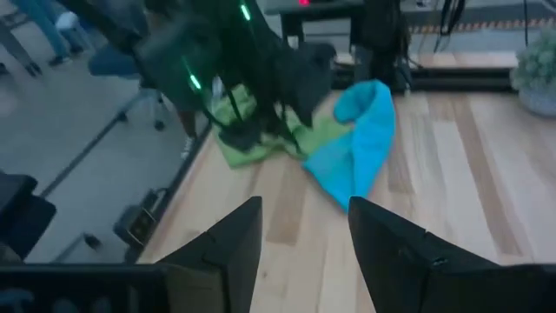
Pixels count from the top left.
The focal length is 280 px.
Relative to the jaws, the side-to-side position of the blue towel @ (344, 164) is 10.1 centimetres to the right.
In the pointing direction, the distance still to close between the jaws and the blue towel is 35.5 centimetres.
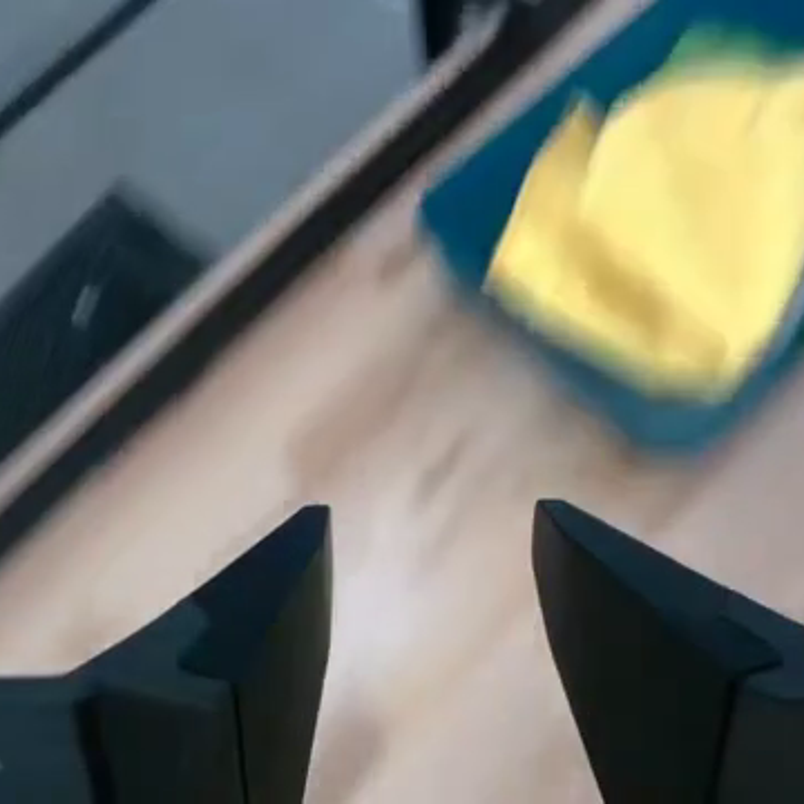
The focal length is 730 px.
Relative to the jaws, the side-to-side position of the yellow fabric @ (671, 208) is 12.8 centimetres to the right.
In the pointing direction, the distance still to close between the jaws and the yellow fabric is 24.0 centimetres.
